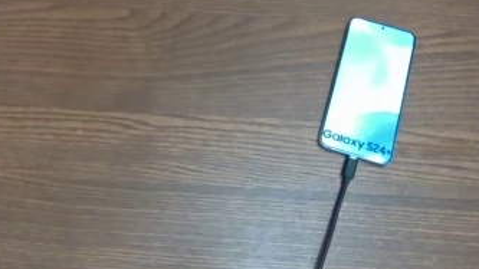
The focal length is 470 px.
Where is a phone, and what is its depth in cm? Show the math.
Location: (363, 112)
Endpoints: (334, 82), (403, 100)
Size in pixels = sqrt((403 - 334)^2 + (100 - 82)^2) = 71 px
Actual size ≈ 7.5 cm
Depth = focal length * actual size / size in pixels = 470 * 7.5 / 71 = 49.6 cm
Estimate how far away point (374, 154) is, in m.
0.468
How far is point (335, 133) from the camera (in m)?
0.474
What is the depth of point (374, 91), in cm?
49.0
